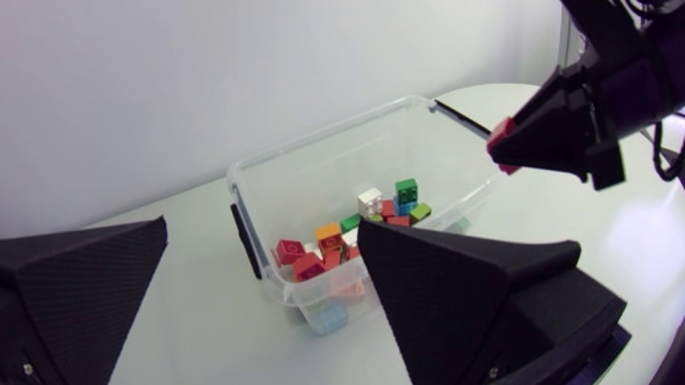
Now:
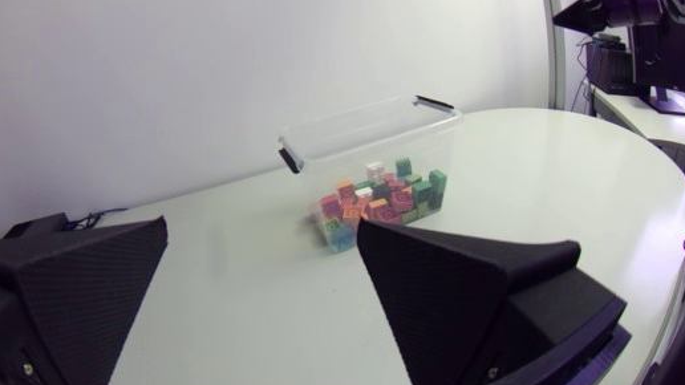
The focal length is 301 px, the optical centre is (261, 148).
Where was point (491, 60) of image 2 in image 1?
[493, 26]
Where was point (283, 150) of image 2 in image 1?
[237, 211]
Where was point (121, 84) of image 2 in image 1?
[21, 88]
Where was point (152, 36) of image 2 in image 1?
[49, 18]
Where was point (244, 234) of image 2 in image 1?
[197, 291]
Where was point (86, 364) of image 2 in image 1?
on the gripper
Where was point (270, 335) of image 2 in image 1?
out of view
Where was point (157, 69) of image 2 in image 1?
[61, 62]
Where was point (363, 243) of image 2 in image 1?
on the gripper
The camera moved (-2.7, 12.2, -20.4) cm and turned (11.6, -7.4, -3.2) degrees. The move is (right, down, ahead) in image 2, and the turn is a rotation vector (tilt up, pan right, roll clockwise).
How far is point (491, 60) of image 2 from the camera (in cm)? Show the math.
In image 1: (493, 26)
Lens distortion: too large to triangulate
Depth by eye ≈ 82.7 cm
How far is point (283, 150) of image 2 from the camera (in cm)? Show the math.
In image 1: (237, 211)
Lens distortion: small
Without the rotation = (237, 211) rotated by (-11.6, 7.4, 3.2) degrees = (270, 278)
Parallax in y = 278 − 150 = 128 px
Pixels from centre = 278 − 148 = 130 px
Depth = (focal length × move down − pixels from centre × move ahead) ÷ parallax = (301 × 12.2 − 130 × (-20.4)) ÷ 128 = (3672.2 − (-2652)) ÷ 128 = 6324.2 ÷ 128 = 49.4 cm
